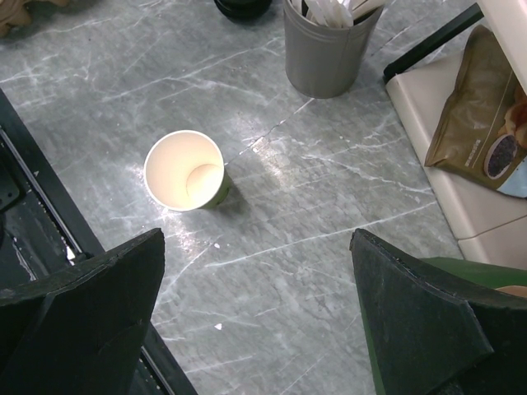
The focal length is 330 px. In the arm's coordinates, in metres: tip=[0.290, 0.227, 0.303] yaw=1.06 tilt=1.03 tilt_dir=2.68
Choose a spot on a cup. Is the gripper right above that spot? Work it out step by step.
Cup: pixel (187, 178)
Going straight down, the gripper lands at: (285, 243)
Error right in the image: about -0.139 m
Error up in the image: about 0.088 m
Image right, in the arm's axes = (cos(yaw), sin(yaw)) = (cos(1.06), sin(1.06)) = (0.489, 0.872)
Image up, in the arm's axes = (-sin(yaw), cos(yaw)) = (-0.872, 0.489)
Move = error right * image right + error up * image up = -0.139 * (0.489, 0.872) + 0.088 * (-0.872, 0.489) = (-0.145, -0.078) m
Goal = tip + move = (0.290, 0.227) + (-0.145, -0.078) = (0.145, 0.149) m
Length of the move = sqrt((-0.145)^2 + (-0.078)^2) = 0.165 m
Lined up (within 0.02 m)? 0.165 >= 0.02, so no
